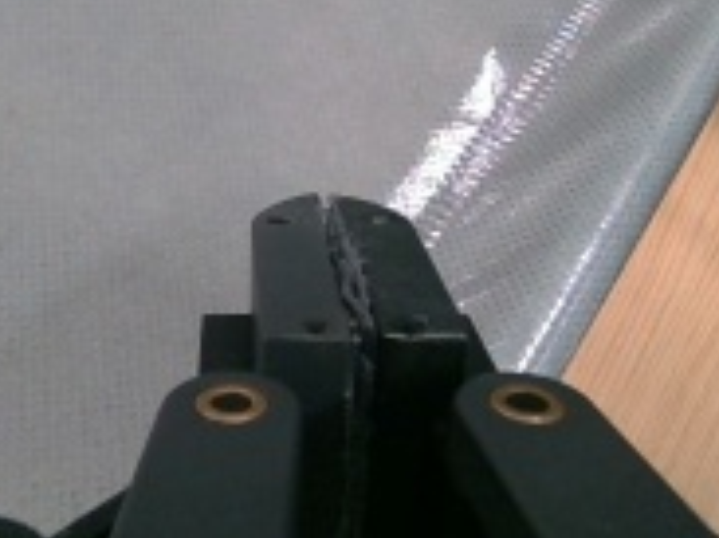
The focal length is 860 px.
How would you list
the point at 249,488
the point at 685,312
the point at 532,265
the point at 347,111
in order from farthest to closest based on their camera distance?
1. the point at 685,312
2. the point at 347,111
3. the point at 532,265
4. the point at 249,488

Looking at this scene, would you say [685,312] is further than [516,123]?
Yes

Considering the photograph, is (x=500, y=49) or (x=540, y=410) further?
(x=500, y=49)

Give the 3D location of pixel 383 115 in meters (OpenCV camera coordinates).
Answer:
(0.003, -0.024, 0.136)

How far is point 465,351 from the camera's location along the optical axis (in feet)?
0.266

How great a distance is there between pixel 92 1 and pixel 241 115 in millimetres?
32

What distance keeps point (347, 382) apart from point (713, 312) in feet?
1.089

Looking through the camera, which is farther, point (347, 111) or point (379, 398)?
point (347, 111)

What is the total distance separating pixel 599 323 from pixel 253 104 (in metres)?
0.258

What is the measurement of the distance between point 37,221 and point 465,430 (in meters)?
0.070

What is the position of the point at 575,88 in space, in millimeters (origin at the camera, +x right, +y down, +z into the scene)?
(34, -29, 143)

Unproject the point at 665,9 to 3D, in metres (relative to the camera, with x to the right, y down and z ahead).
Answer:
(0.051, -0.044, 0.152)

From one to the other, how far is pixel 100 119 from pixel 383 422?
69mm

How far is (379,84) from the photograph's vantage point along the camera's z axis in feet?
0.454

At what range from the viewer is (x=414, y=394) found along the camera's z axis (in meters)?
0.081

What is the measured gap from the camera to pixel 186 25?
13.5 cm

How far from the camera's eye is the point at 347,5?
0.145 metres

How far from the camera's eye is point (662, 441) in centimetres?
34.1

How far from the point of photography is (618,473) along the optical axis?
0.068 m

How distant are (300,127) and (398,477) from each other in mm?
65

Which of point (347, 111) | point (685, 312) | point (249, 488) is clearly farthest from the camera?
point (685, 312)

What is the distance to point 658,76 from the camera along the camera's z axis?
14.1cm

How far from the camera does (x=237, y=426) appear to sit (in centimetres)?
6.9
